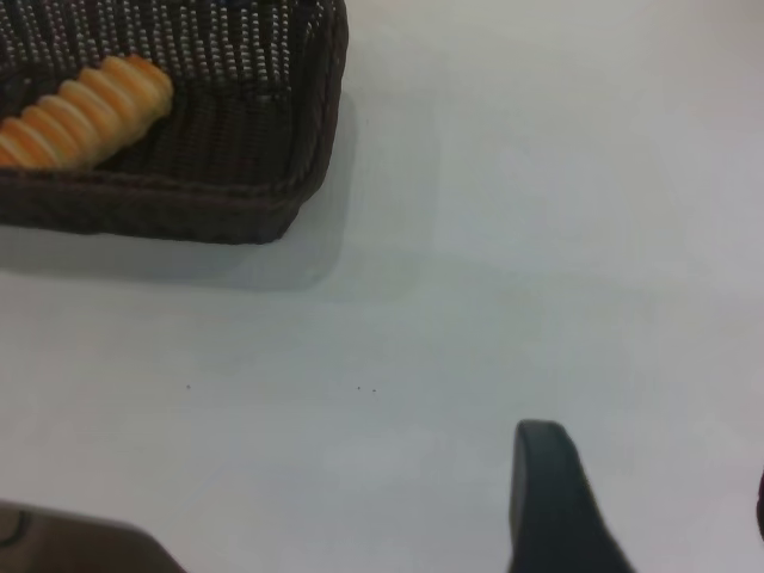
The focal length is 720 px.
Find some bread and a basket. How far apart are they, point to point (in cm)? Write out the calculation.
Bread: at (102, 110), depth ~ 51.2 cm
Basket: at (223, 172), depth ~ 53.9 cm
Gap across the image ~ 8.8 cm
Depth gap = 53.9 - 51.2 = 2.7 cm
Total distance = sqrt(gap across the image**2 + depth gap**2) = sqrt(8.8**2 + 2.7**2) = 9.2 cm
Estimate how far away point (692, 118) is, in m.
0.580
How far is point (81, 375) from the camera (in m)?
0.459
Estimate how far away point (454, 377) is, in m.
0.463
